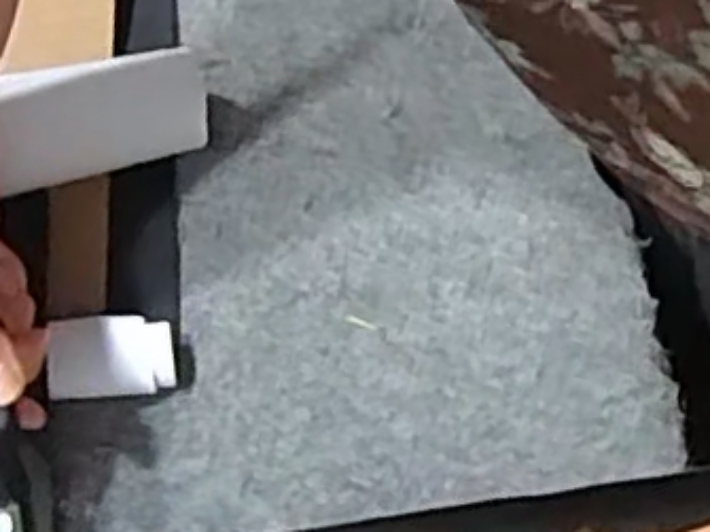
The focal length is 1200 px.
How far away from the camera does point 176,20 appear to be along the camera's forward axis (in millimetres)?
680

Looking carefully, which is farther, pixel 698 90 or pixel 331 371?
pixel 331 371

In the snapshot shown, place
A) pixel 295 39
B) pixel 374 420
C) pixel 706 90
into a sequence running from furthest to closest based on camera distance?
pixel 295 39 → pixel 374 420 → pixel 706 90

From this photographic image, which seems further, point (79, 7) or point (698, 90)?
point (79, 7)

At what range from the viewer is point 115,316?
56.4cm

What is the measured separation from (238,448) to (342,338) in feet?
0.240

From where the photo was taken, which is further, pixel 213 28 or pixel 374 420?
pixel 213 28

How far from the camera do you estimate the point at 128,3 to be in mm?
662

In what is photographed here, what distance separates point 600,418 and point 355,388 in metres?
0.112

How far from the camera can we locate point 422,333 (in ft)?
1.880

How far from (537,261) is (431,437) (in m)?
0.103

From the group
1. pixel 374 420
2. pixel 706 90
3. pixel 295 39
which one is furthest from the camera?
pixel 295 39

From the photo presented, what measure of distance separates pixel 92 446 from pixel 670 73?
356 millimetres

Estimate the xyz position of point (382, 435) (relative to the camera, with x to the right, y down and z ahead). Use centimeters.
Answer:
(1.3, 7.8, 55.0)

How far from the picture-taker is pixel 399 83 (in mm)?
644

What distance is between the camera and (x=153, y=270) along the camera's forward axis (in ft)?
1.936

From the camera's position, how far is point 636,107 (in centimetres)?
31.1

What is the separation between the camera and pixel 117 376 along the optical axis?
55.1cm

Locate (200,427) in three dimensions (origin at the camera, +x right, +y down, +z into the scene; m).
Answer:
(-0.072, 0.075, 0.555)

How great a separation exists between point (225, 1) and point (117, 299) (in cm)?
19.8

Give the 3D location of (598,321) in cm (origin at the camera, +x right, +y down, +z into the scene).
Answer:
(11.4, 2.6, 57.0)

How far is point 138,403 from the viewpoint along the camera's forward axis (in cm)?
56.2

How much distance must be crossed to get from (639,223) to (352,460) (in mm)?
189
